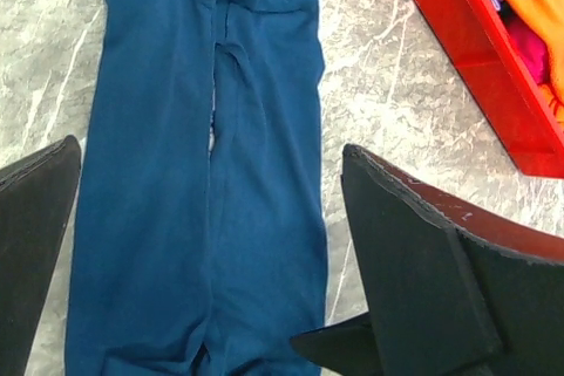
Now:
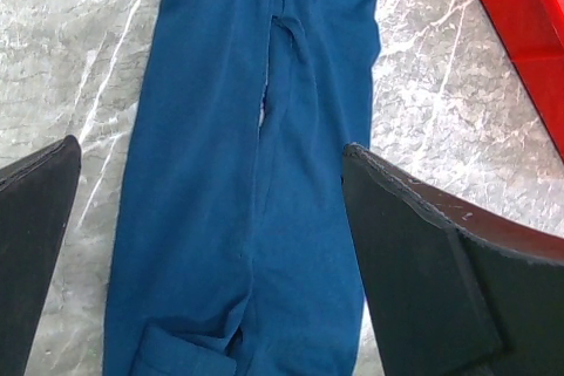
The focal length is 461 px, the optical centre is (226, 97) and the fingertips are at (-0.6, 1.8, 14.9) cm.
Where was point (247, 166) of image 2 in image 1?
[200, 191]
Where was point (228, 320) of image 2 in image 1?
[189, 343]
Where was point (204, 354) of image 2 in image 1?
out of view
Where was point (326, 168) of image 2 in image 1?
[279, 185]
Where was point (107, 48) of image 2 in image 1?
[52, 87]
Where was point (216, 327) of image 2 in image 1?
[177, 351]
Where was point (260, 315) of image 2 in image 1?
[224, 334]
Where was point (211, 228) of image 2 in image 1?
[167, 255]
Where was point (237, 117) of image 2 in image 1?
[186, 144]
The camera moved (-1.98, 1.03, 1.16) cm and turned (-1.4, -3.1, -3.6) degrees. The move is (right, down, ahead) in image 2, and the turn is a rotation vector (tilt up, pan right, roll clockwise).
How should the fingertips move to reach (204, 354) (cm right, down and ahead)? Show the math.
In image 1: out of view, so can't triangulate
Depth ≈ 27.1 cm
Right of the camera ≈ -1.3 cm
Down from the camera ≈ 15.3 cm
Offset = (right, down, depth) - fingertips = (-1.3, 15.3, 27.1) - (-0.6, 1.8, 14.9) = (-0.7, 13.5, 12.2) cm
Is that point where the fingertips would close? no
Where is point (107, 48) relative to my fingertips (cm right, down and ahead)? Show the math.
In image 1: (52, 87)
Lens distortion: small
Without the rotation = (52, 87) rotated by (1.4, 3.1, 3.6) degrees = (81, 66)
Parallax in x = 81 - 107 = -26 px
Pixels from centre = 81 - 226 = -145 px
Depth = (focal length · move right - pixels from centre · move ahead) / parallax = (461 · (-1.98) - (-145) · 1.16) / (-26) = (-912.78 - (-168.2)) / (-26) = -744.58 / (-26) = 28.6 cm
Right of the camera = (x - centre x) · depth / focal length = (107 - 226) · 28.6 / 461 = -7.4 cm
Down from the camera = (y - centre y) · depth / focal length = (48 - 97) · 28.6 / 461 = -3.0 cm
Offset = (right, down, depth) - fingertips = (-7.4, -3.0, 28.6) - (-0.6, 1.8, 14.9) = (-6.8, -4.8, 13.7) cm
Is that point where the fingertips would close? no
